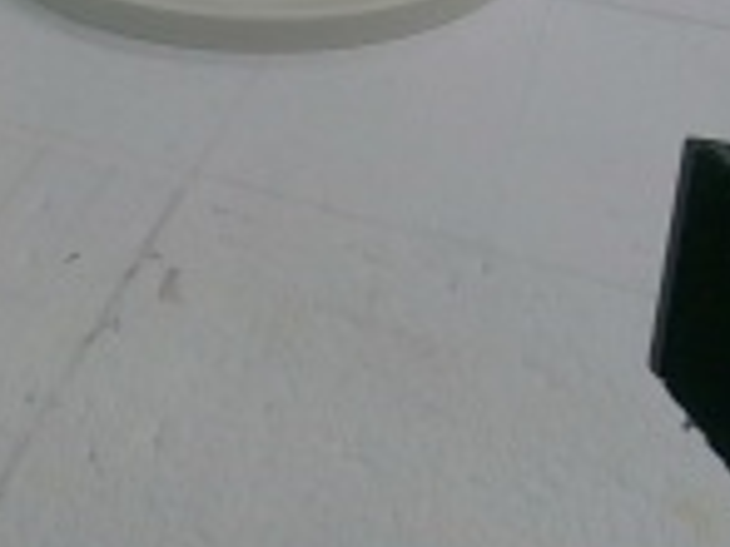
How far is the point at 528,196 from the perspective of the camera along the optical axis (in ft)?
0.933

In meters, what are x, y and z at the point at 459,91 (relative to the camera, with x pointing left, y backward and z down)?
(-0.026, -0.311, -0.051)

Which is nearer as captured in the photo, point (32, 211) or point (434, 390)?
point (434, 390)

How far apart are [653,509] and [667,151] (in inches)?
4.42

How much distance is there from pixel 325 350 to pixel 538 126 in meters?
0.102

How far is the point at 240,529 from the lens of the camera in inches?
8.17

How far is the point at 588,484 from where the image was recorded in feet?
0.743

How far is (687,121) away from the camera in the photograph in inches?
12.32

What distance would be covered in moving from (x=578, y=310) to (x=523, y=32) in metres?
0.112

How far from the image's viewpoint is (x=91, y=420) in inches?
8.62

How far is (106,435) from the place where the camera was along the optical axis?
0.712 ft

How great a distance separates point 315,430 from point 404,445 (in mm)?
18

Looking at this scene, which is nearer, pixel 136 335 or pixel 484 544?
pixel 484 544

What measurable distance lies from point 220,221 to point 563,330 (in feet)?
0.269

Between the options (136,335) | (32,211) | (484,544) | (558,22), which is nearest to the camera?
(484,544)

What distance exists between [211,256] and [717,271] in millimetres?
166

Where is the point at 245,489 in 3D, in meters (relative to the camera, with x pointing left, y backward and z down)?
(0.024, -0.213, 0.042)

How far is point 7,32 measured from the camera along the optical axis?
309 millimetres

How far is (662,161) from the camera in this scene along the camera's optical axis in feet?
0.985

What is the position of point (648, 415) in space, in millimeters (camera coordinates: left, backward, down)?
(-56, -241, 28)

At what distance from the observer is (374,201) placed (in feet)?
0.903

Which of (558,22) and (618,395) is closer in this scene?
(618,395)

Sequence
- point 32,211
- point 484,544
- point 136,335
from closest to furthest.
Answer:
point 484,544 → point 136,335 → point 32,211
